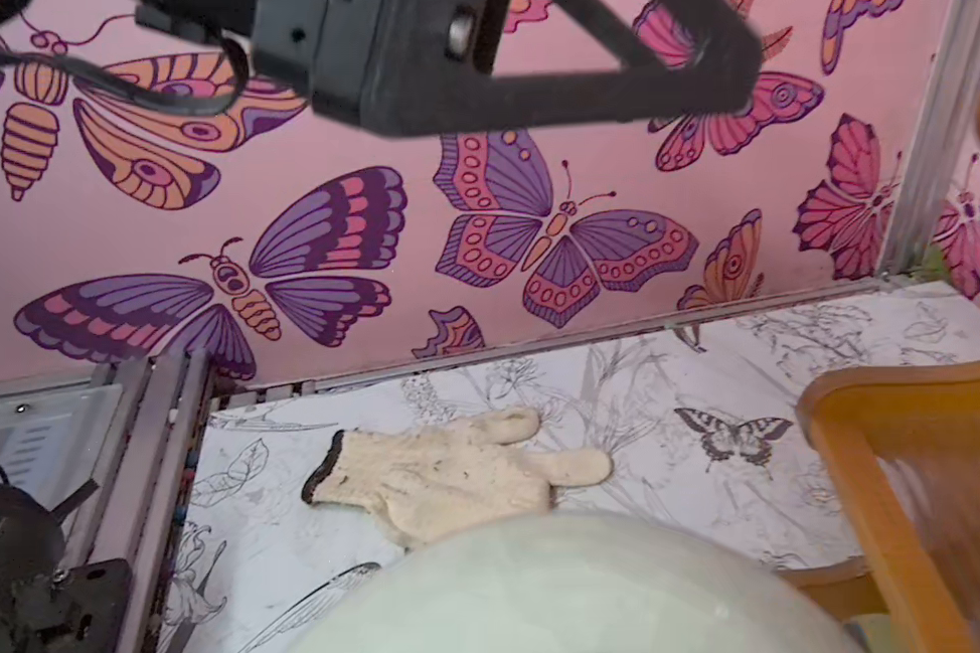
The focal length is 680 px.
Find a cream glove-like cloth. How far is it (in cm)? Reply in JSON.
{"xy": [440, 478], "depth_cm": 48.1}
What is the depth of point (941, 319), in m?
0.649
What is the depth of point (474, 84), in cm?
12.7
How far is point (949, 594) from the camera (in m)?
0.235
